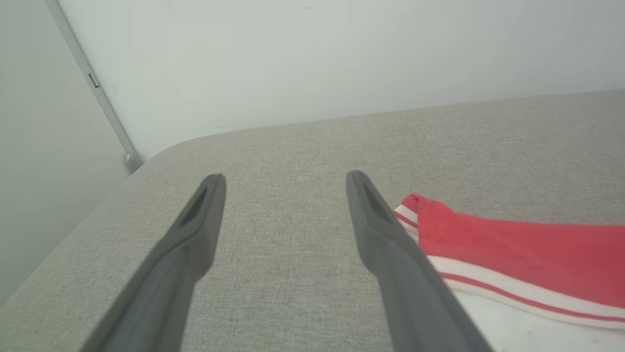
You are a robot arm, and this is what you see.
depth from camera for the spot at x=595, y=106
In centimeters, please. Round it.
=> The camera is separated from the spot at x=595, y=106 by 38 centimeters.
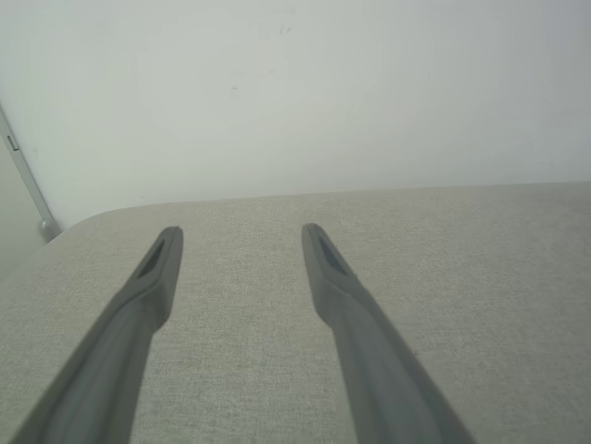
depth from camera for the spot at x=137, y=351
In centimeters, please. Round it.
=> The camera is separated from the spot at x=137, y=351 by 7 centimeters.
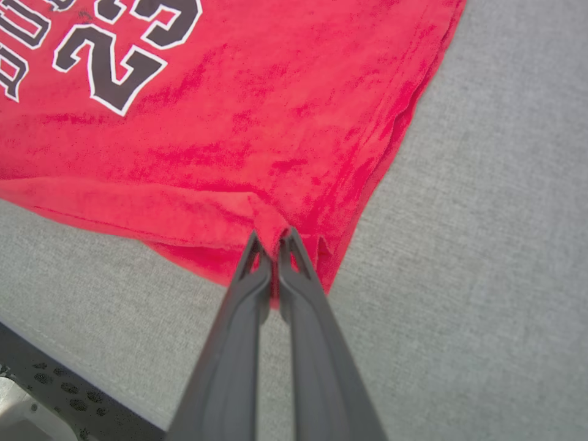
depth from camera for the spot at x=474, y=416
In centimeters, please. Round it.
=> The camera is separated from the spot at x=474, y=416 by 14 centimeters.
